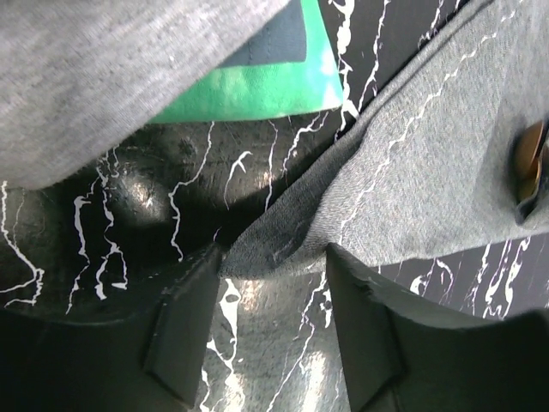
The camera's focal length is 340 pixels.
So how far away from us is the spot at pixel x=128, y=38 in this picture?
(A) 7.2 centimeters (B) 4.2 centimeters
A
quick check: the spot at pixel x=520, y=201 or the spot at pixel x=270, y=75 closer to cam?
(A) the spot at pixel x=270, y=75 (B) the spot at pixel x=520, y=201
A
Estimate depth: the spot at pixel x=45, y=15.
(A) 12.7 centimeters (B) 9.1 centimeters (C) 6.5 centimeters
C
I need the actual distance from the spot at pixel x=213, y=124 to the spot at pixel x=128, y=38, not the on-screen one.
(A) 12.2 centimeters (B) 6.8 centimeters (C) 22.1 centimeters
B
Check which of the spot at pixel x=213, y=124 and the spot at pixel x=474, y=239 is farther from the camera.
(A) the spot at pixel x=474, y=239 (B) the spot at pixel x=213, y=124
A
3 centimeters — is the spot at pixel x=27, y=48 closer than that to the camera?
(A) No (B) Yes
A
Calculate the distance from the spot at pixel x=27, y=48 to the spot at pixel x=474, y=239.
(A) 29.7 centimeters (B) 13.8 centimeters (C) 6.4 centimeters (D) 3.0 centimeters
A
